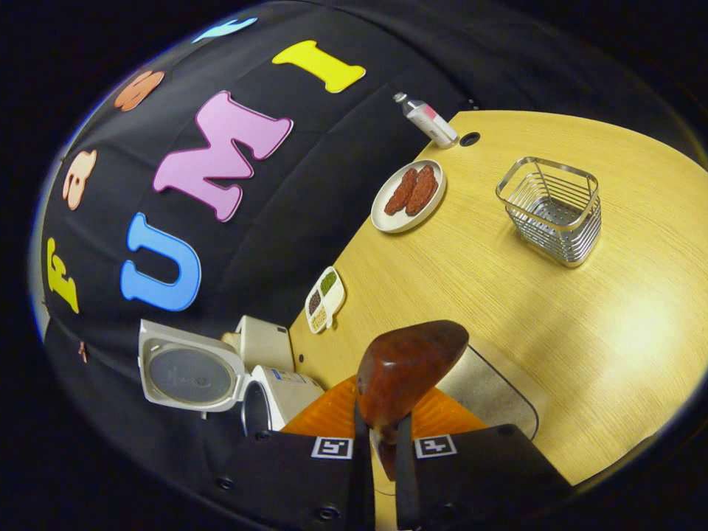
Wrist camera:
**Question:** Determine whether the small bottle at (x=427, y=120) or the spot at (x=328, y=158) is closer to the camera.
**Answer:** the small bottle at (x=427, y=120)

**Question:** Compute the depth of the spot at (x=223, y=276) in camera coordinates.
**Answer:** about 65.1 centimeters

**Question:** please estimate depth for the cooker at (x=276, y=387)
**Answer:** about 32.2 centimeters

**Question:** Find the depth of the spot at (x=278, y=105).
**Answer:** about 48.9 centimeters

